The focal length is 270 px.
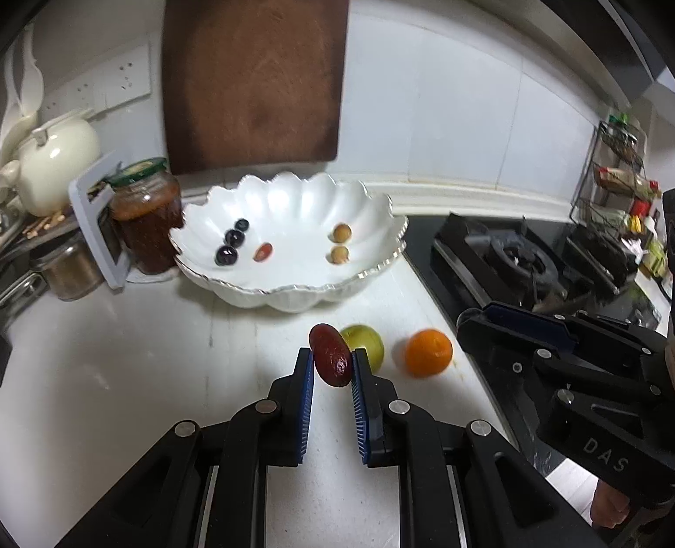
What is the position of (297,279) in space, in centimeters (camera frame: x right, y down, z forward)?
(-4.7, 0.6, 31.1)

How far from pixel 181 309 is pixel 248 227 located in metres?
0.16

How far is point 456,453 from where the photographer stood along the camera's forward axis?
0.199 ft

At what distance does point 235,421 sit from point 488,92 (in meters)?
0.62

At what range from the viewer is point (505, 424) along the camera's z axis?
18.6cm

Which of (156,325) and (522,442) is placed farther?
(156,325)

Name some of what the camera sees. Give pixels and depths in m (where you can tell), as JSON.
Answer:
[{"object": "white scalloped fruit bowl", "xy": [291, 293], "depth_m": 0.211}, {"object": "dark wooden cutting board", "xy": [253, 79], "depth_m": 0.290}, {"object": "wire spice rack", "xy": [619, 183]}, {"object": "white speckled countertop", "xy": [116, 384], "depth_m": 0.186}]

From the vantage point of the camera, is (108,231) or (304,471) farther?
(108,231)

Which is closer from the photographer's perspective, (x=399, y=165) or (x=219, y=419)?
(x=219, y=419)

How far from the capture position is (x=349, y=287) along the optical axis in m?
0.23

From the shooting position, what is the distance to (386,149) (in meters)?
0.44

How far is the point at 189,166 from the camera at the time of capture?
34.4cm

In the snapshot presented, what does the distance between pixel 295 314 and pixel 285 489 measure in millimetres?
176

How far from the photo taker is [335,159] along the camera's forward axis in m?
0.40

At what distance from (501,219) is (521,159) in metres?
0.18

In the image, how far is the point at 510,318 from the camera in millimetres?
124

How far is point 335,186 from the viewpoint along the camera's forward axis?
41.3 cm

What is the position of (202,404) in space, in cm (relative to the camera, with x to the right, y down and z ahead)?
(-11.7, 11.2, 19.1)
